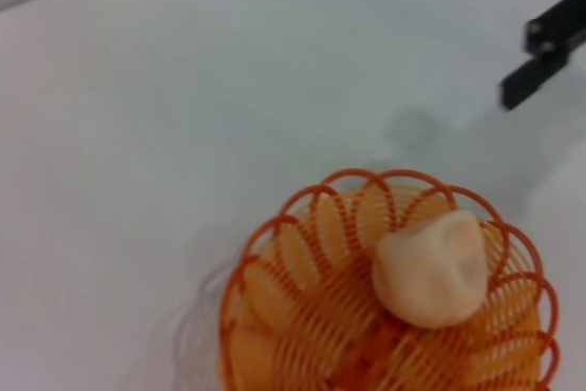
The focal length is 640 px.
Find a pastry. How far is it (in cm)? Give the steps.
Location: (430, 266)
Edges: (377, 294), (486, 257)
Apparent size = √((486 - 377)² + (294 - 257)²) = 115 px
Physical size ≈ 5.4 cm
Depth = focal length · physical size / apparent size = 640 · 5.4 / 115 = 30.1 cm
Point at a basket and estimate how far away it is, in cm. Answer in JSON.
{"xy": [309, 327], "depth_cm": 29.2}
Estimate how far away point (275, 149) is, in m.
0.394
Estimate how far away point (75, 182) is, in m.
0.336
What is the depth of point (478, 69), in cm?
52.8
